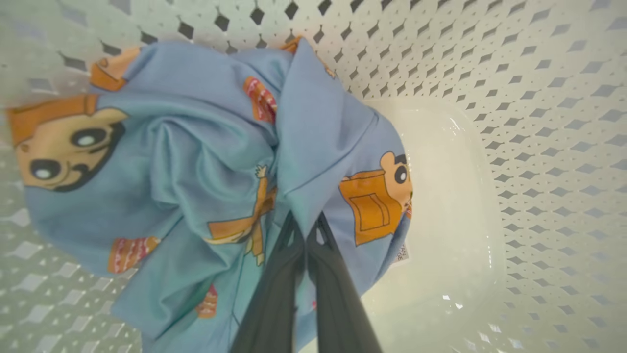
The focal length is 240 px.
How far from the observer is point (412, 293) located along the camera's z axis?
0.612ft

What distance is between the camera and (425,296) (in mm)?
188

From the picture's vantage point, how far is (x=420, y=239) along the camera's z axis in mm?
189

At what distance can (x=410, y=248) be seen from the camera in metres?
0.188

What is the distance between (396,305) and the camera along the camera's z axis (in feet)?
0.604
